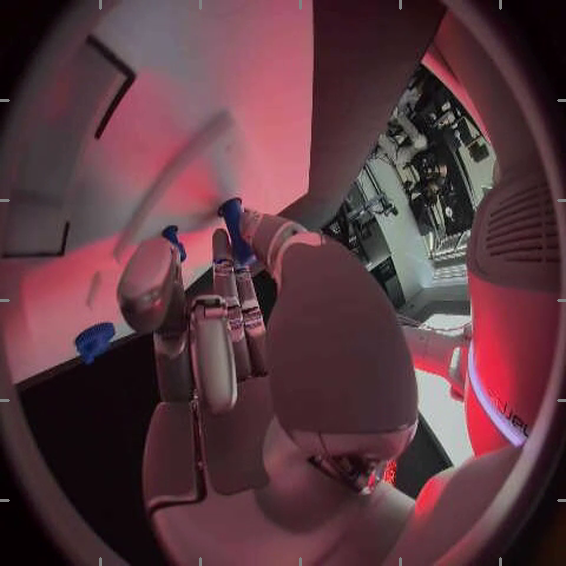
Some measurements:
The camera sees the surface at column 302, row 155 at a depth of 128 mm.
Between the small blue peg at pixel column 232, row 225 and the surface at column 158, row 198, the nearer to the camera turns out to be the surface at column 158, row 198.
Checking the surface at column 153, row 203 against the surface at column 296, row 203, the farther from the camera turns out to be the surface at column 296, row 203.
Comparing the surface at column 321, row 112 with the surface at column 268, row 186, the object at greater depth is the surface at column 268, row 186.
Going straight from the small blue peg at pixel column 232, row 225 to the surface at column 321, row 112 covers 98 mm.
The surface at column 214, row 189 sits 96 mm from the camera.
